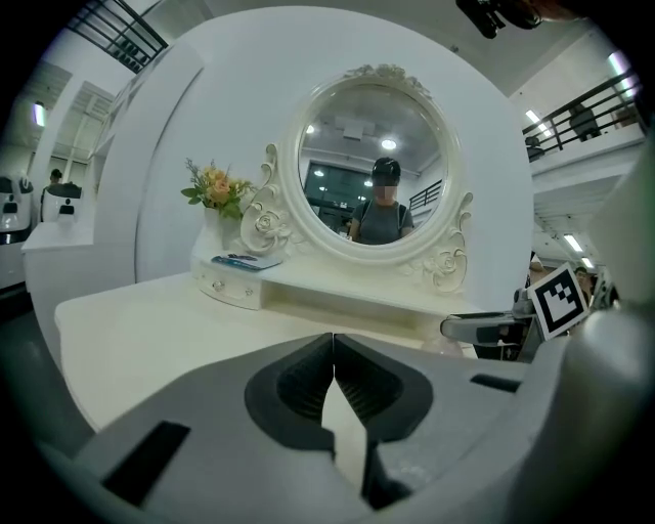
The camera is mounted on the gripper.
closer to viewer the point at (206,352) vs the point at (309,353) - The point at (309,353).
closer to viewer the point at (239,336) vs the point at (389,260) - The point at (239,336).
closer to viewer the point at (222,281) vs the point at (369,280) - The point at (222,281).
depth of the point at (384,245) - 37.1 centimetres.
